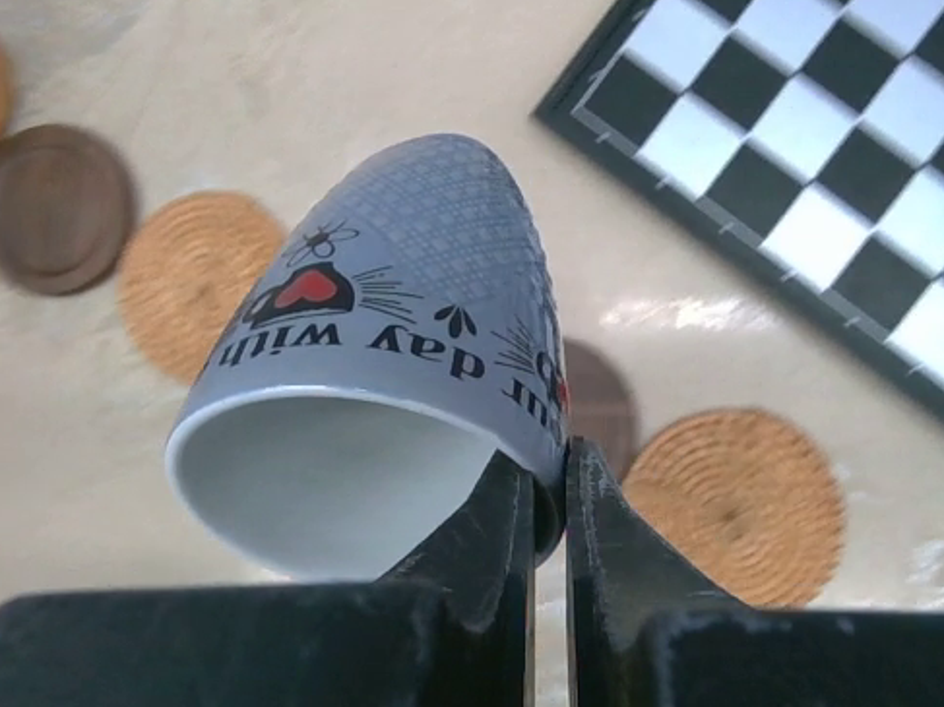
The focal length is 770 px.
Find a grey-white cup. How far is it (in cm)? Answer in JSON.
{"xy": [392, 353], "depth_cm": 11.3}
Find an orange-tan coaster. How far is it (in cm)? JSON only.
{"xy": [202, 248], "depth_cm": 38.8}
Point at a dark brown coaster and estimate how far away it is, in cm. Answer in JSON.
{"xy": [55, 204], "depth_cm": 39.5}
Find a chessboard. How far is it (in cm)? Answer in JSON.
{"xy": [886, 93], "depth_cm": 34.1}
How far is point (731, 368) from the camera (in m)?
0.370
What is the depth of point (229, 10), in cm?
39.1
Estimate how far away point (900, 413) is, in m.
0.363
